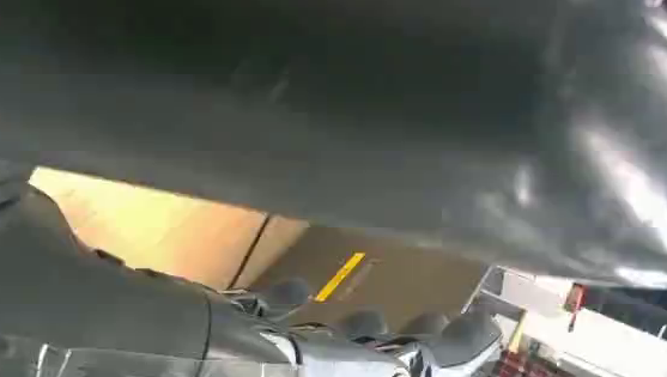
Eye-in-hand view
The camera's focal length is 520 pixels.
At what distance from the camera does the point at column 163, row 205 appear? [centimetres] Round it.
around 44 cm
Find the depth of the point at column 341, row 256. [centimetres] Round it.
around 55 cm
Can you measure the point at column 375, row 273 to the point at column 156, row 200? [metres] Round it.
around 0.21 m
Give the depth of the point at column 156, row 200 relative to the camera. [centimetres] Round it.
around 43 cm
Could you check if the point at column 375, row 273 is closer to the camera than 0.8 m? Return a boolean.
true
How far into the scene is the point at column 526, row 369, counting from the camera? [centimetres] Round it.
around 217 cm
